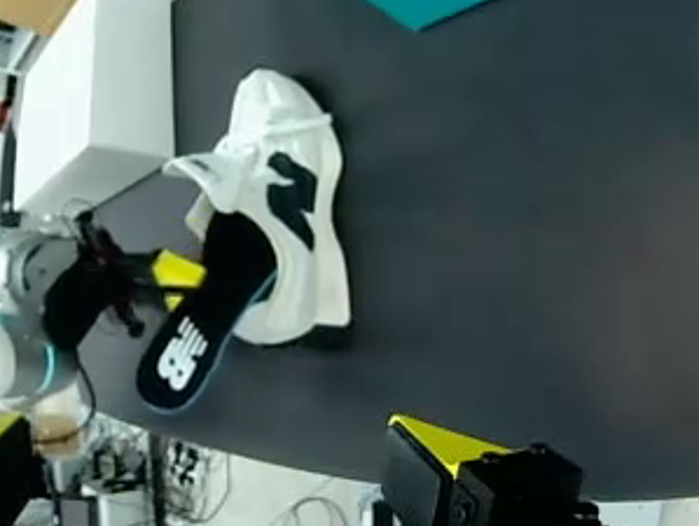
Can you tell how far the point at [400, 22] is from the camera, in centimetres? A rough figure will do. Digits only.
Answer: 42
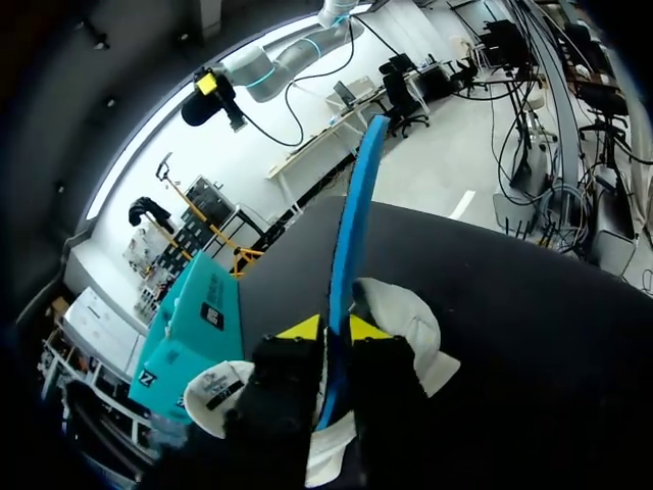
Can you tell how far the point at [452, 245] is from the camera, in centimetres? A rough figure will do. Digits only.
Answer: 25
